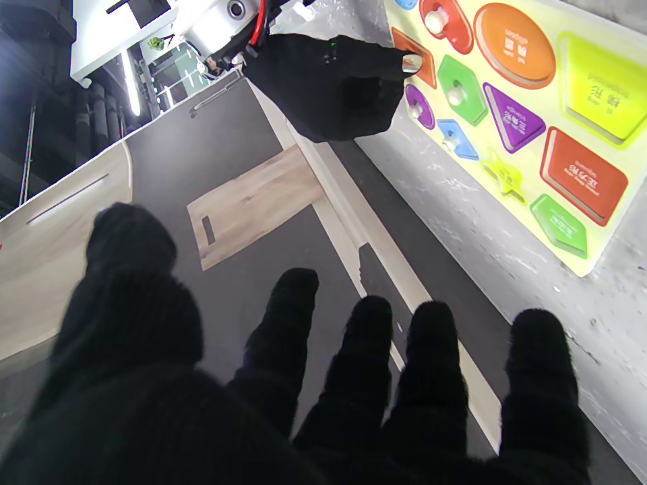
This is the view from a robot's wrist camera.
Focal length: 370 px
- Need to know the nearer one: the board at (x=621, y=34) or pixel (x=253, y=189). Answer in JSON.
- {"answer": "board at (x=621, y=34)"}
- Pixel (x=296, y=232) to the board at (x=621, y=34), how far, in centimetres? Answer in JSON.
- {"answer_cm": 61.9}
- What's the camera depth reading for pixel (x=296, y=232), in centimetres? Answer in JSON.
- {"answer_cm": 73.8}
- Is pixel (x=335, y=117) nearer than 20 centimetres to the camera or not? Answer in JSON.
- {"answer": false}
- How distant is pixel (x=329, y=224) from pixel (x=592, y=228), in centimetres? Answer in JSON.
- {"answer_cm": 51.7}
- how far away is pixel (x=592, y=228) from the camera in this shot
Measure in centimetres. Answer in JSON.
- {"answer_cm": 22.6}
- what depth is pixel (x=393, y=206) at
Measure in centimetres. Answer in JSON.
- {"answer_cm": 69.1}
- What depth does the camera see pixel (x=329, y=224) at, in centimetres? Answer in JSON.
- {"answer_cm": 72.0}
